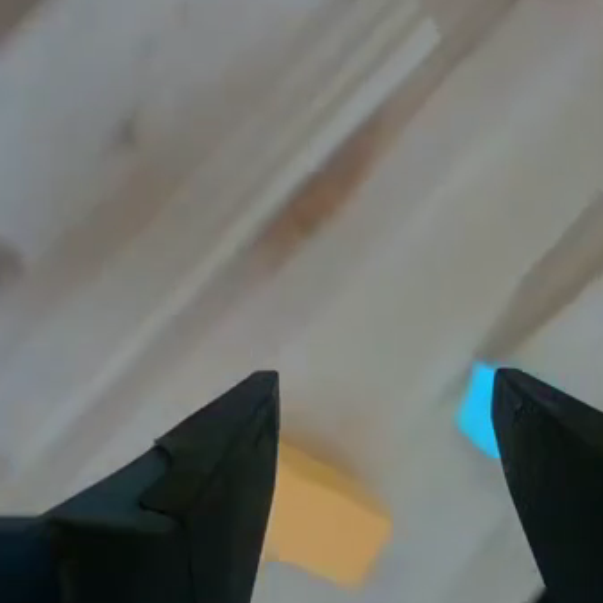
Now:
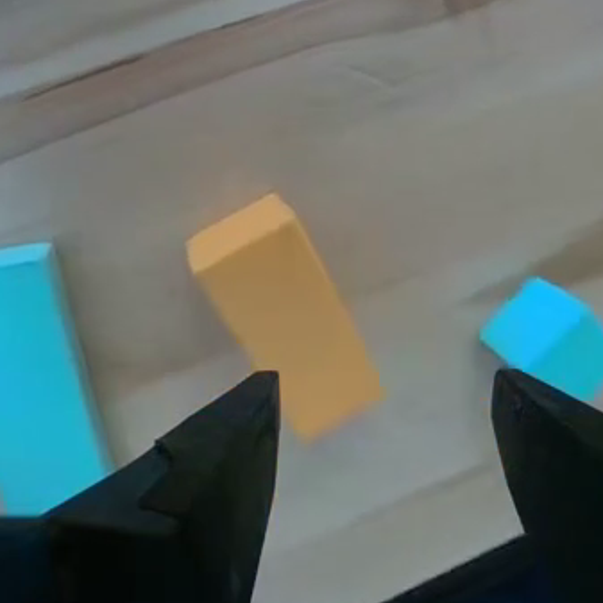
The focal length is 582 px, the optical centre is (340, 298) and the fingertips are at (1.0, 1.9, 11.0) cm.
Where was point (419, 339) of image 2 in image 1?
[411, 451]
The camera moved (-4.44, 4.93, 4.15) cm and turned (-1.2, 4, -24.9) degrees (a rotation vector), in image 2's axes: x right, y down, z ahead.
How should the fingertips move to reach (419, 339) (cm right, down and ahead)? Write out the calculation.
Same point in image 1: (411, 451)
Lens distortion: small
Corrected for the turn = (411, 451) rotated by (1.2, -4, 24.9) degrees = (303, 445)
Disparity in x = 303 − 419 = -116 px
Pixels from centre = 303 − 340 = -37 px
Depth = (focal length × move right − pixels from centre × move ahead) ÷ disparity = (582 × (-4.44) − (-37) × 4.15) ÷ (-116) = (-2584.08 − (-153.55)) ÷ (-116) = -2430.53 ÷ (-116) = 21.0 cm
Right of the camera = (x − centre x) × depth ÷ focal length = (419 − 340) × 21.0 ÷ 582 = 2.9 cm
Down from the camera = (y − centre y) × depth ÷ focal length = (339 − 298) × 21.0 ÷ 582 = 1.5 cm
Offset = (right, down, depth) − fingertips = (2.9, 1.5, 21.0) − (1.0, 1.9, 11.0) = (1.9, -0.4, 10.0) cm
If I closed now, would that point be between the fingertips? no
